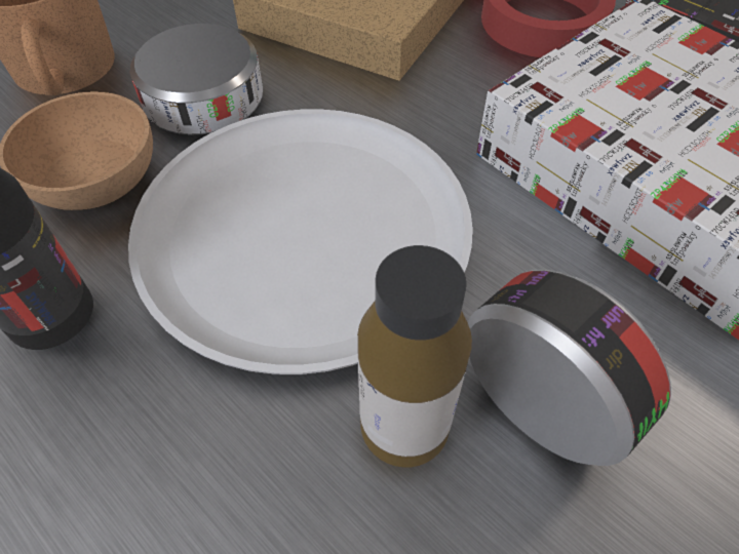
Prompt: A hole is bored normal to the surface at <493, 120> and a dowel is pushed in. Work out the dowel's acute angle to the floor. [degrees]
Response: 0

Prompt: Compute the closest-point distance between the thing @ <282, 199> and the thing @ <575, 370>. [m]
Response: 0.029

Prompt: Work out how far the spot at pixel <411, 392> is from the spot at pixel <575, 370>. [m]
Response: 0.063

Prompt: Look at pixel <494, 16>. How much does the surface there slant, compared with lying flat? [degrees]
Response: 90

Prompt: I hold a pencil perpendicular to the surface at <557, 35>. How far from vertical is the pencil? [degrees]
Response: 89

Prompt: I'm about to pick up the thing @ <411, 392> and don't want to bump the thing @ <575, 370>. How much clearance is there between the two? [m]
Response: 0.015

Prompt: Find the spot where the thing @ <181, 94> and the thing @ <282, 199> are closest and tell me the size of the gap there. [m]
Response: 0.010

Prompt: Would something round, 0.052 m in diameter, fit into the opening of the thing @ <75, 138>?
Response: Yes

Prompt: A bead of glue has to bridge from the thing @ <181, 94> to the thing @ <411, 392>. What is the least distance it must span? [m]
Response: 0.216

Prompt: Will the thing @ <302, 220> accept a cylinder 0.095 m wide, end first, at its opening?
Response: Yes

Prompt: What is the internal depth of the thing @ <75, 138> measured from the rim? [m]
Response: 0.028

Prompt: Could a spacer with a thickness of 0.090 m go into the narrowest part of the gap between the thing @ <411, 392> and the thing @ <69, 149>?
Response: Yes

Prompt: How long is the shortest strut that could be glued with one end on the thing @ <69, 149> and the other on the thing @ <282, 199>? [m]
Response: 0.008

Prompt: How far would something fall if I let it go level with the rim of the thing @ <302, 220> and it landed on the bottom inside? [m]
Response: 0.011

